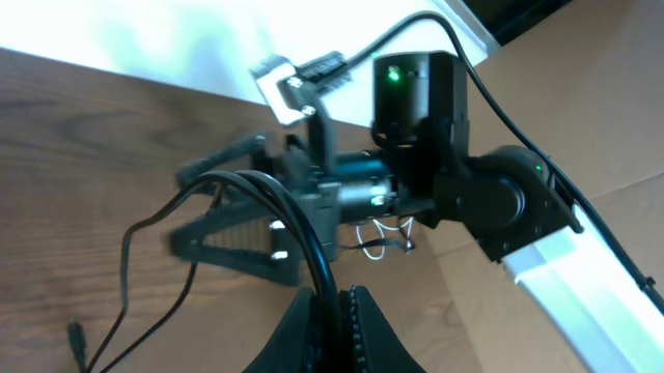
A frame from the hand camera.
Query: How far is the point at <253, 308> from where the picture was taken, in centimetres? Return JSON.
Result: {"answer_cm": 49}
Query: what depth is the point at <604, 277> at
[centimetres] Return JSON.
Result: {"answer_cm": 20}
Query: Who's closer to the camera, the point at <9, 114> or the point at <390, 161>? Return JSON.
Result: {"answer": "point at <390, 161>"}
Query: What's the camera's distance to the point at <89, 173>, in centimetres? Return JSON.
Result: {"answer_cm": 41}
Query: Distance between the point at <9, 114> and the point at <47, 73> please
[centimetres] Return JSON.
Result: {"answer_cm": 8}
